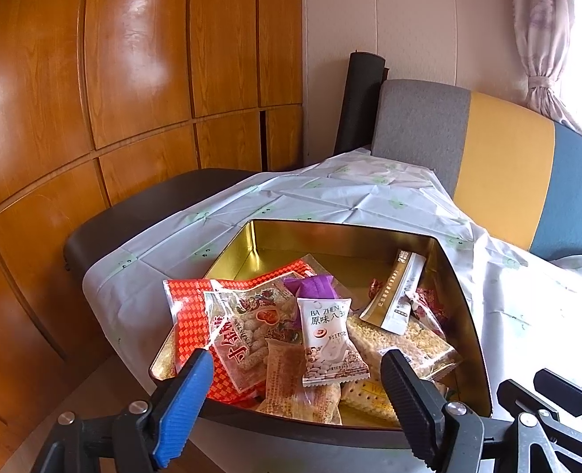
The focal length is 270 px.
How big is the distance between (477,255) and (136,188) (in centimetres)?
92.1

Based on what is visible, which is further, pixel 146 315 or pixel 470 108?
pixel 470 108

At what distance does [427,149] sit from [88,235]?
1150mm

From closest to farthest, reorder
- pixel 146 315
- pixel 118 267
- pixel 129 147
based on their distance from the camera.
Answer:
1. pixel 146 315
2. pixel 118 267
3. pixel 129 147

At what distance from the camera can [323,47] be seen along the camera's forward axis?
1221 millimetres

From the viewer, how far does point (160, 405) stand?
6.6 cm

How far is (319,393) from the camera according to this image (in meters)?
0.18

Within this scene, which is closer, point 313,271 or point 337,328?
point 337,328

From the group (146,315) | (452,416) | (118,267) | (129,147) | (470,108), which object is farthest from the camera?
(470,108)

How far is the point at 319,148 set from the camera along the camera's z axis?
1530 millimetres

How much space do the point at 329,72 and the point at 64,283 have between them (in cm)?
150.5

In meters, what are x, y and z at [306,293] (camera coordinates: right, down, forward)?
(0.015, 0.056, 0.265)

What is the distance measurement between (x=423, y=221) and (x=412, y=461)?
17.32 inches

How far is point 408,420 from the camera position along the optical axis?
7.0 centimetres

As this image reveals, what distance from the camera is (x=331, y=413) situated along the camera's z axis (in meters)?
0.17

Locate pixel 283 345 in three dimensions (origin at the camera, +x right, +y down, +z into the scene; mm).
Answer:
(-7, 95, 227)

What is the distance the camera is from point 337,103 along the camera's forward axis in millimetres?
1357

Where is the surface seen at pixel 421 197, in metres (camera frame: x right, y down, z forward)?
(0.306, -0.100, 0.590)

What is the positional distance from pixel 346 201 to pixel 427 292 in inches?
12.30

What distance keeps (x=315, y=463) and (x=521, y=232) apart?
1090 mm

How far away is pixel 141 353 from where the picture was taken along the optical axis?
0.26 meters

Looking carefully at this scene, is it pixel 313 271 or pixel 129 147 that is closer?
pixel 313 271

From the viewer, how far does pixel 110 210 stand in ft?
2.12
